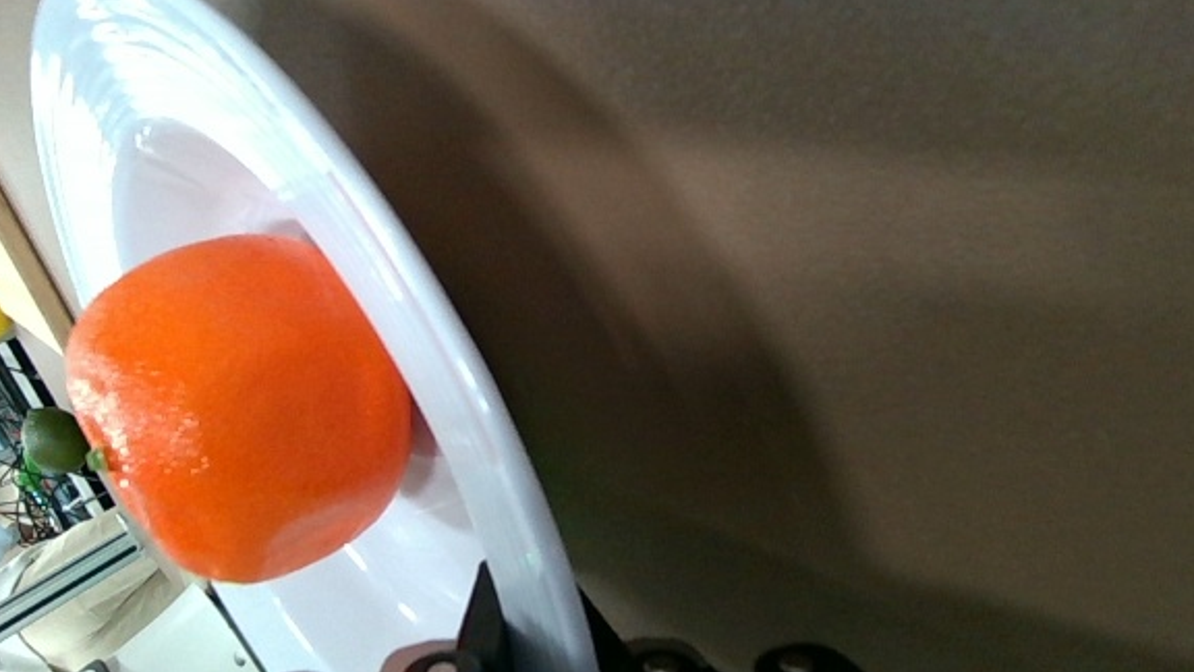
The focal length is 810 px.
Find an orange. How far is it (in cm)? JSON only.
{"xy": [241, 399], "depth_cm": 13.3}
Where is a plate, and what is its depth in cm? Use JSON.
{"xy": [177, 140], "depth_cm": 15.7}
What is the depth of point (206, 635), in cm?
64.1
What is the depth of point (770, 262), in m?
0.10
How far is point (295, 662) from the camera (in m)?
0.25
